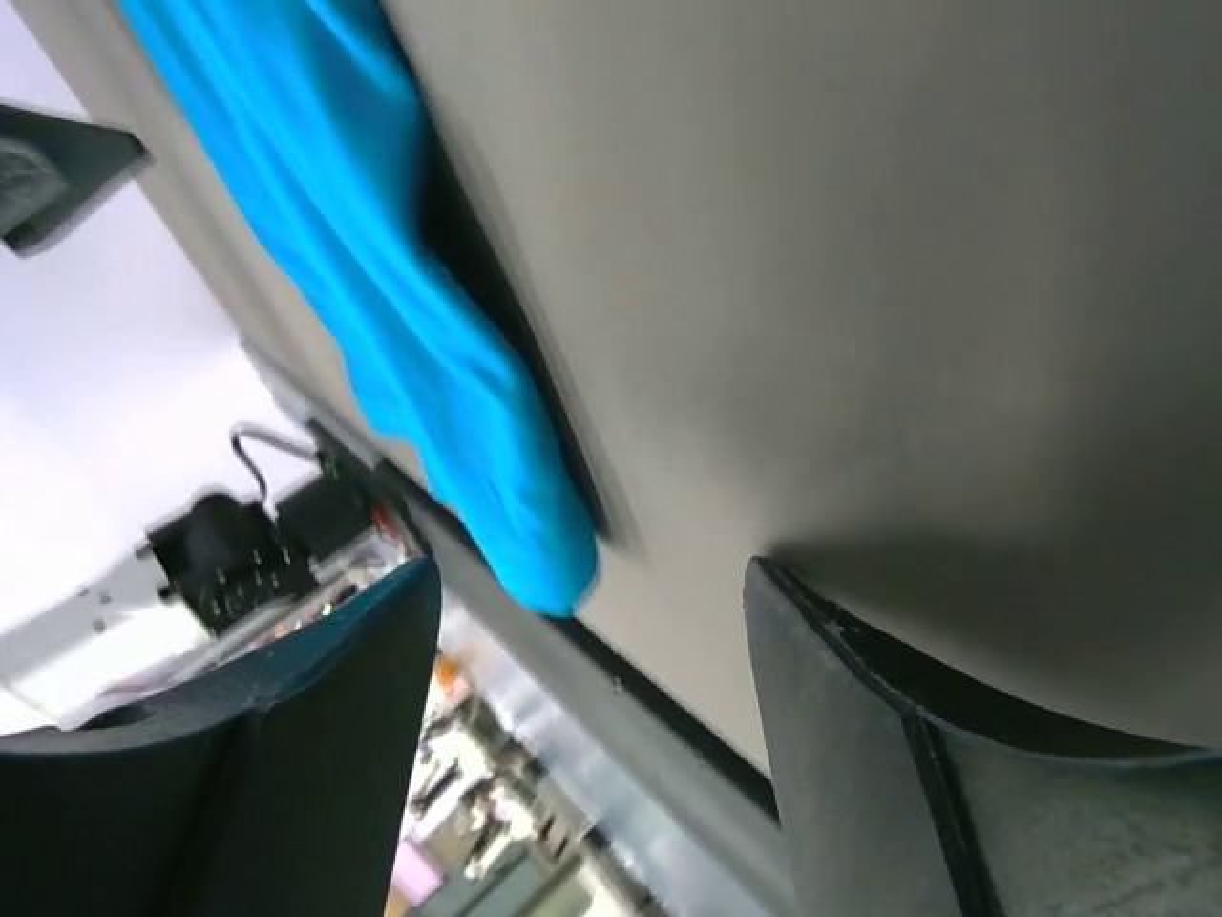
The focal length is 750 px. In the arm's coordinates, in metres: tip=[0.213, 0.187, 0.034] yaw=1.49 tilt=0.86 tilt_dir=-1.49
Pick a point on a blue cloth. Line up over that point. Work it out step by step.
Blue cloth: pixel (294, 90)
Going straight down, the gripper lands at: (686, 491)
Gap right in the picture: about -0.097 m
Gap up in the picture: about 0.053 m
Picture right, in the arm's axes = (cos(yaw), sin(yaw)) = (cos(1.49), sin(1.49)) = (0.081, 0.997)
Picture up, in the arm's axes = (-sin(yaw), cos(yaw)) = (-0.997, 0.081)
Move = gap right * picture right + gap up * picture up = -0.097 * (0.081, 0.997) + 0.053 * (-0.997, 0.081) = (-0.061, -0.092) m
Target = tip + move = (0.213, 0.187) + (-0.061, -0.092) = (0.152, 0.095) m
Distance to move = sqrt((-0.061)^2 + (-0.092)^2) = 0.110 m
Lined up before moving (within 0.02 m)? 0.110 >= 0.02, so no
